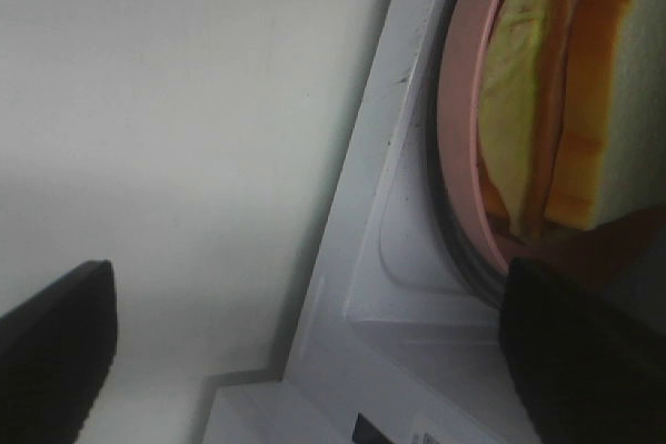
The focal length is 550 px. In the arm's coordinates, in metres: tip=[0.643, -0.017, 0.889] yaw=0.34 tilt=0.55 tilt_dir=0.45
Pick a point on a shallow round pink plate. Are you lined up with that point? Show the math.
Shallow round pink plate: at (477, 7)
Spot straight below the gripper: (130, 142)
Gap right in the image ≈ 0.126 m
Gap up in the image ≈ 0.055 m
Image right, in the arm's axes = (cos(yaw), sin(yaw)) = (cos(0.34), sin(0.34)) = (0.943, 0.333)
Image up, in the arm's axes = (-sin(yaw), cos(yaw)) = (-0.333, 0.943)
Move = gap right * image right + gap up * image up = 0.126 * (0.943, 0.333) + 0.055 * (-0.333, 0.943) = (0.101, 0.094) m
Target = tip + move = (0.643, -0.017) + (0.101, 0.094) = (0.744, 0.077) m
Length of the move = sqrt(0.101^2 + 0.094^2) = 0.138 m
Lined up (within 0.02 m)? 0.138 >= 0.02, so no
